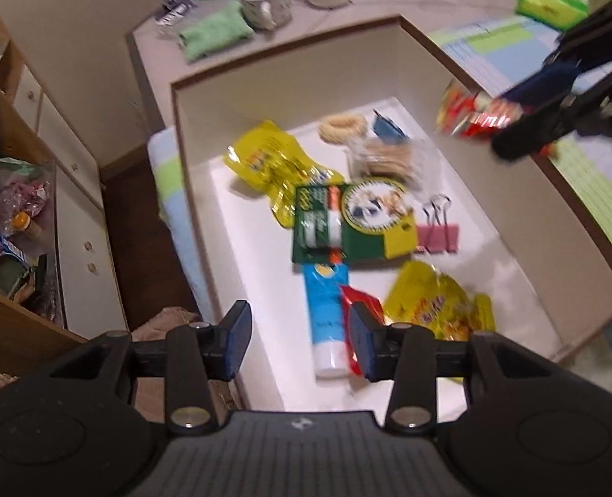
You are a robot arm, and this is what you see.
Between the surface at 16,47 and the surface at 489,344, what's closest to the camera?
(a) the surface at 489,344 (b) the surface at 16,47
Answer: (a) the surface at 489,344
Pick the farther one: the surface at 153,19 or the surface at 241,115.
(a) the surface at 153,19 (b) the surface at 241,115
Answer: (a) the surface at 153,19
Could you work out the distance between the surface at 381,266 and the surface at 37,207?
(a) 49 cm (b) 26 cm (c) 92 cm
Answer: (c) 92 cm
Please tell me the depth of the surface at 37,207 as seen from the camera.
(a) 128 cm (b) 81 cm (c) 51 cm (d) 204 cm
Answer: (b) 81 cm
Tell me the distance between the camera and the surface at 381,266.
(a) 34 cm (b) 18 cm
Answer: (a) 34 cm
Estimate the distance that separates the surface at 16,47 and the surface at 489,344.
(a) 493 cm (b) 76 cm (c) 264 cm (d) 142 cm
Answer: (d) 142 cm
